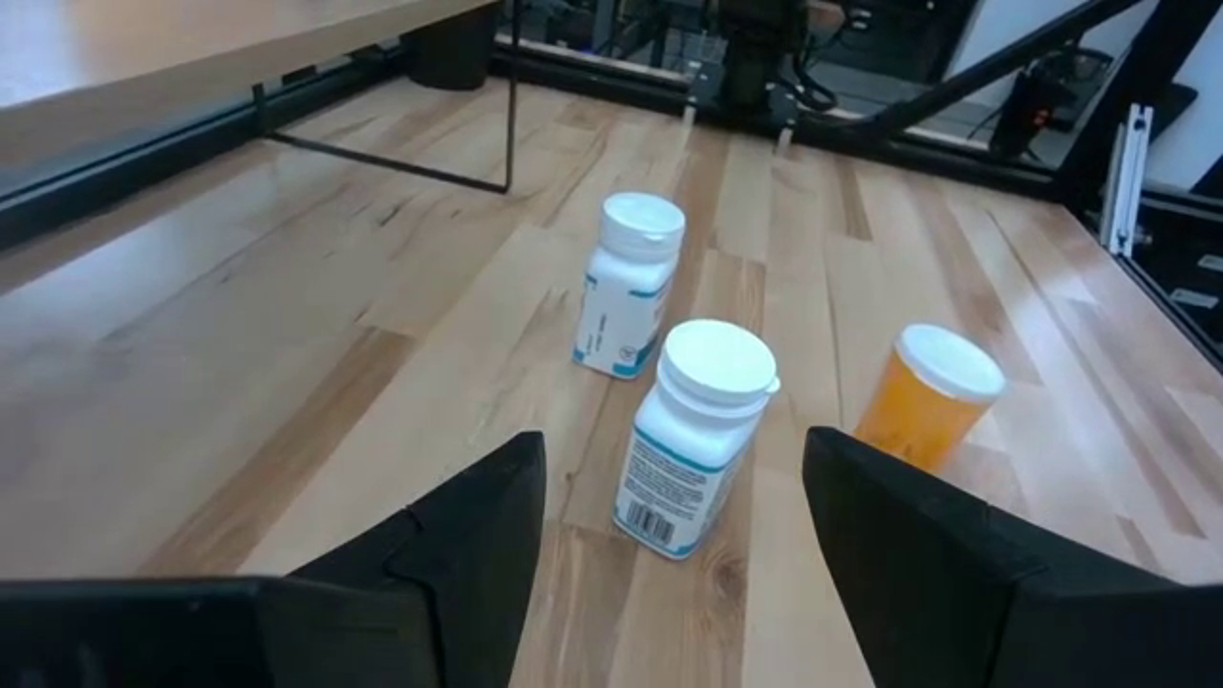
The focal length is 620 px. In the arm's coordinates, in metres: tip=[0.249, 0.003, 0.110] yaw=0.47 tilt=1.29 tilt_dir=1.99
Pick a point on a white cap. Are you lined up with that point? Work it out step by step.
White cap: pixel (944, 360)
Spot straight below the gripper: below the picture
Error right in the picture ≈ 0.136 m
Error up in the picture ≈ 0.126 m
Picture right, in the arm's axes = (cos(yaw), sin(yaw)) = (cos(0.47), sin(0.47)) = (0.892, 0.453)
Picture up, in the arm's axes = (-sin(yaw), cos(yaw)) = (-0.453, 0.892)
Move = error right × picture right + error up × picture up = 0.136 × (0.892, 0.453) + 0.126 × (-0.453, 0.892) = (0.064, 0.174) m
Goal = tip + move = (0.249, 0.003) + (0.064, 0.174) = (0.313, 0.177) m
Distance to move = √(0.064² + 0.174²) = 0.185 m
Lined up (within 0.02 m)? 0.185 ≥ 0.02, so no
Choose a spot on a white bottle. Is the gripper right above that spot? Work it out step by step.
White bottle: pixel (715, 388)
Spot straight below the gripper: below the picture
Error right in the picture ≈ 0.028 m
Error up in the picture ≈ 0.075 m
Picture right, in the arm's axes = (cos(yaw), sin(yaw)) = (cos(0.47), sin(0.47)) = (0.892, 0.453)
Picture up, in the arm's axes = (-sin(yaw), cos(yaw)) = (-0.453, 0.892)
Move = error right × picture right + error up × picture up = 0.028 × (0.892, 0.453) + 0.075 × (-0.453, 0.892) = (-0.009, 0.080) m
Goal = tip + move = (0.249, 0.003) + (-0.009, 0.080) = (0.240, 0.083) m
Distance to move = √((-0.009)² + 0.080²) = 0.081 m
Lined up (within 0.02 m)? 0.081 ≥ 0.02, so no
